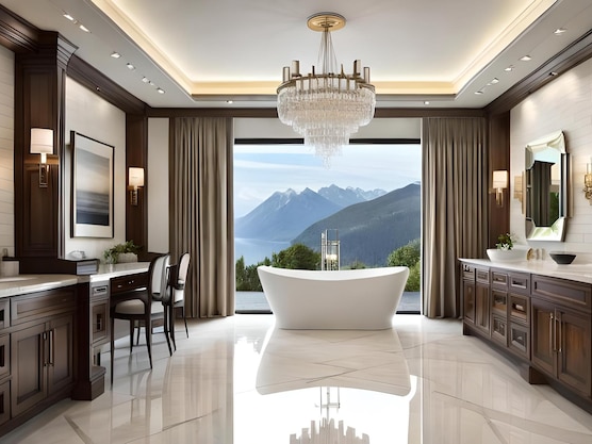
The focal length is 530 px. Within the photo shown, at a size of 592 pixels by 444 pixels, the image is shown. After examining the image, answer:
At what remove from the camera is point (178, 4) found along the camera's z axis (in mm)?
4283

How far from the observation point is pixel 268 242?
1338 centimetres

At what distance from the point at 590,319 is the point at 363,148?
9643mm

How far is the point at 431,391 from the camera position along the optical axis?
3.87 metres

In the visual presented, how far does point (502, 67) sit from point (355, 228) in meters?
7.76

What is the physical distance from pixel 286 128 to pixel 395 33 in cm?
270

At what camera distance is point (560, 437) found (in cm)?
302

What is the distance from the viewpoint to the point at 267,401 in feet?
11.9

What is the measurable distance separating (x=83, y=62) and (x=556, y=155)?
4.61m

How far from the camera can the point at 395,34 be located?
4.96m

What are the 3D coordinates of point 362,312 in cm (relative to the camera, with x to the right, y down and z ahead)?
(77, 105, 614)

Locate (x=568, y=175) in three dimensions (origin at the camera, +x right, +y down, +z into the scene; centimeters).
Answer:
(253, -44, 491)

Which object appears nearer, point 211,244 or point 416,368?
point 416,368

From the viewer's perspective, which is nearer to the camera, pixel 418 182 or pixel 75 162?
pixel 75 162

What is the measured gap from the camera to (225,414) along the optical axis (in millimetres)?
3386

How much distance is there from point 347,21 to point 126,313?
3.20 m

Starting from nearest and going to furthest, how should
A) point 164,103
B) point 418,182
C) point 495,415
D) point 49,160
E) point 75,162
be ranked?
point 495,415 → point 49,160 → point 75,162 → point 164,103 → point 418,182

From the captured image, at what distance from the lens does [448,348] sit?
528 centimetres

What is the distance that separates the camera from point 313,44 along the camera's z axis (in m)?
5.22

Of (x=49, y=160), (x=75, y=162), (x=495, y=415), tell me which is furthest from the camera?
(x=75, y=162)

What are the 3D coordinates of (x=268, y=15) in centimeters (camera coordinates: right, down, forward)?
(-23, -176, 451)

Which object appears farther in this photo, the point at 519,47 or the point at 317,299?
the point at 317,299

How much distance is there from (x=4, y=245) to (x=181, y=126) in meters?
3.42
